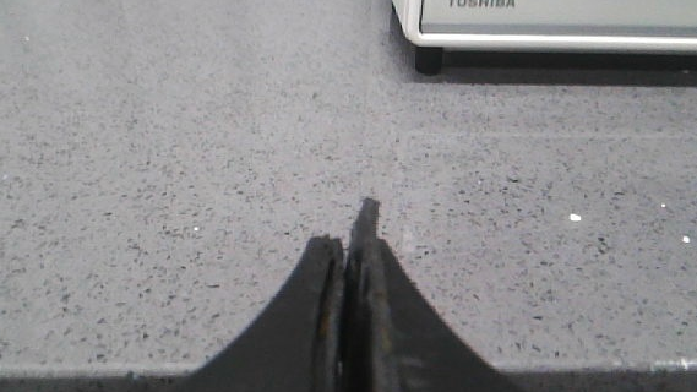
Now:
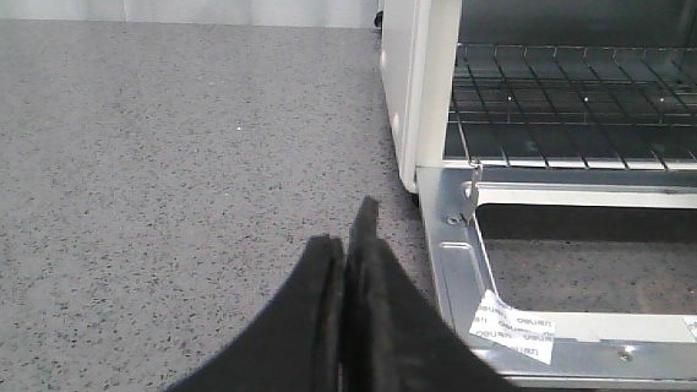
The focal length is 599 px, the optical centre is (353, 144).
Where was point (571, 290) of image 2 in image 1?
[592, 133]
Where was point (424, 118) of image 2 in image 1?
out of view
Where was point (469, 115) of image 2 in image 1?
out of view
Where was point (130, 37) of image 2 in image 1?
out of view
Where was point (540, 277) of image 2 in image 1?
[558, 123]
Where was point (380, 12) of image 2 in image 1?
out of view
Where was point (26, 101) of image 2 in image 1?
out of view
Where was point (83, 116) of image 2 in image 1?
[62, 8]
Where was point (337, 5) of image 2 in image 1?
out of view
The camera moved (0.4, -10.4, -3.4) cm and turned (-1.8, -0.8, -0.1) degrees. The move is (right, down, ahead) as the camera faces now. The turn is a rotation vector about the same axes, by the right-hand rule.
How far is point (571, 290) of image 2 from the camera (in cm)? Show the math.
Same point in image 1: (592, 133)
Lens distortion: small
Corrected for the turn = (592, 133) rotated by (1.8, 0.8, 0.1) degrees = (602, 114)
Disparity in y = 114 - 290 = -176 px
Pixels from centre = 114 - 144 = -30 px
Depth = (focal length * move down - pixels from centre * move ahead) / disparity = (599 * (-10.4) - (-30) * (-3.4)) / (-176) = (-6229.6 - 102) / (-176) = -6331.6 / (-176) = 36.0 cm
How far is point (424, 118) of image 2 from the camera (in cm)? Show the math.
Same point in image 1: out of view, so can't triangulate
Estimated depth: about 38.0 cm
